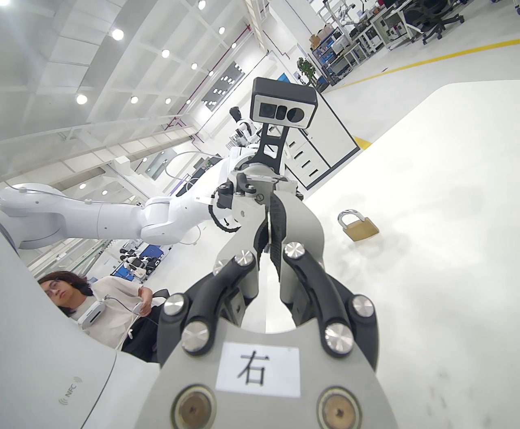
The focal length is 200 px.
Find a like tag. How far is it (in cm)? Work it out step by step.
Position in the image: (257, 372)
Edge pixels: (219, 366), (300, 373)
Apparent size = sqrt((300 - 219)^2 + (373 - 366)^2) = 81 px
Physical size: about 2.2 cm
Depth = focal length * physical size / apparent size = 200 * 2.2 / 81 = 5.4 cm
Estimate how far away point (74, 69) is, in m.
2.819
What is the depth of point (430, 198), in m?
0.271
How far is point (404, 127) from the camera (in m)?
0.438
